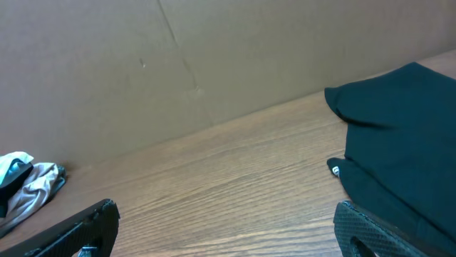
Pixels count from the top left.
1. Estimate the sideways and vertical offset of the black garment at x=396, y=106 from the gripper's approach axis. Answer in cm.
It's 29 centimeters to the right and 6 centimeters down.
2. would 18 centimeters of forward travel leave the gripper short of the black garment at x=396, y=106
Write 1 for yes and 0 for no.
1
